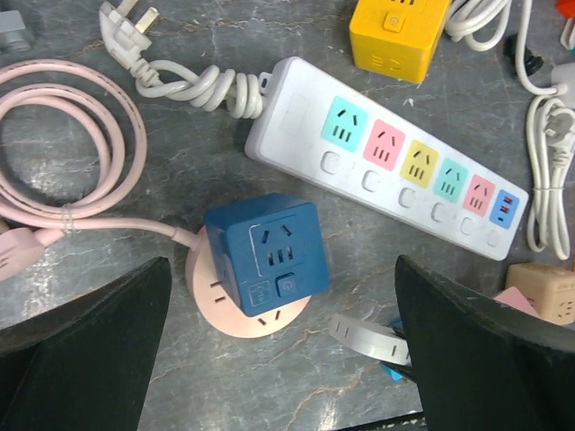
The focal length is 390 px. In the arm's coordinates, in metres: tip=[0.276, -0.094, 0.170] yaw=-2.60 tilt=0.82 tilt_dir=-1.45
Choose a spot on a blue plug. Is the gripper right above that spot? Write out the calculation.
Blue plug: at (262, 229)
Going straight down, the gripper lands at: (224, 229)
Offset right in the image ≈ 0.022 m
Offset up in the image ≈ 0.000 m
Image right, in the arm's axes = (cos(yaw), sin(yaw)) = (cos(-2.60), sin(-2.60)) = (-0.857, -0.516)
Image up, in the arm's axes = (-sin(yaw), cos(yaw)) = (0.516, -0.857)
Move = offset right × image right + offset up × image up = 0.022 × (-0.857, -0.516) + 0.000 × (0.516, -0.857) = (-0.019, -0.011) m
New position = tip + move = (0.276, -0.094) + (-0.019, -0.011) = (0.257, -0.105) m
Length of the move = √((-0.019)² + (-0.011)²) = 0.022 m
Lined up (within 0.02 m)? 0.022 ≥ 0.02, so no
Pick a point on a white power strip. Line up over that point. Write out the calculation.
White power strip: at (326, 135)
Going straight down, the gripper lands at: (224, 229)
Offset right in the image ≈ 0.094 m
Offset up in the image ≈ 0.057 m
Image right, in the arm's axes = (cos(yaw), sin(yaw)) = (cos(-2.60), sin(-2.60)) = (-0.857, -0.516)
Image up, in the arm's axes = (-sin(yaw), cos(yaw)) = (0.516, -0.857)
Move = offset right × image right + offset up × image up = 0.094 × (-0.857, -0.516) + 0.057 × (0.516, -0.857) = (-0.051, -0.097) m
New position = tip + move = (0.276, -0.094) + (-0.051, -0.097) = (0.225, -0.191) m
Length of the move = √((-0.051)² + (-0.097)²) = 0.110 m
Lined up to begin with (within 0.02 m)? 0.110 ≥ 0.02, so no
